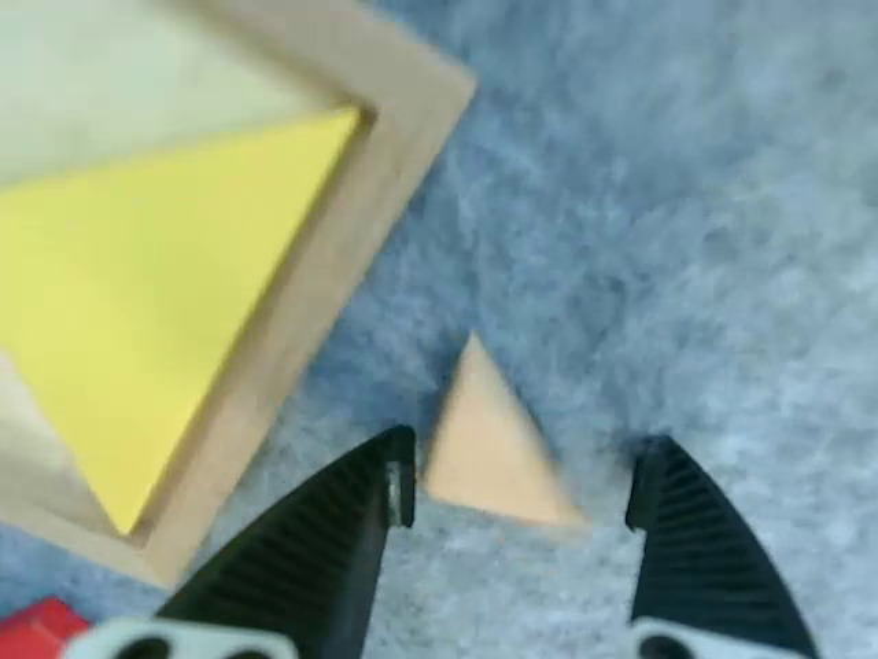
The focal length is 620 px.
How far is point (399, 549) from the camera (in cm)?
13.6
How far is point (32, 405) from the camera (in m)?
0.119
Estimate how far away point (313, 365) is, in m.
0.116
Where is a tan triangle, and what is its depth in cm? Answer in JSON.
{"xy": [491, 446], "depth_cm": 10.6}
